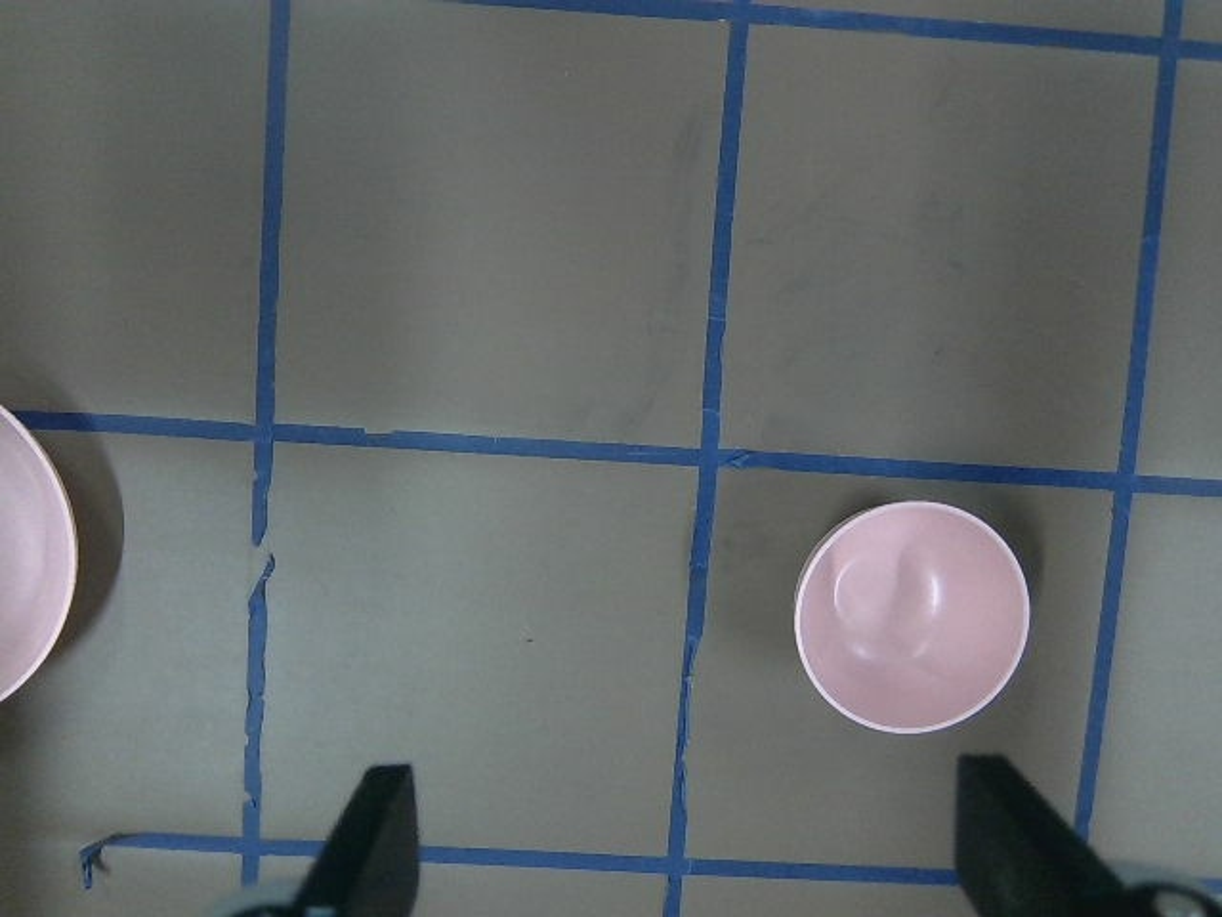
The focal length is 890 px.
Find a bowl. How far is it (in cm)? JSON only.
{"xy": [913, 602], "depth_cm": 49.9}
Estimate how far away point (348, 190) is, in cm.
47.3
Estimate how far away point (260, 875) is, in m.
0.508
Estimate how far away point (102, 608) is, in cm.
49.0
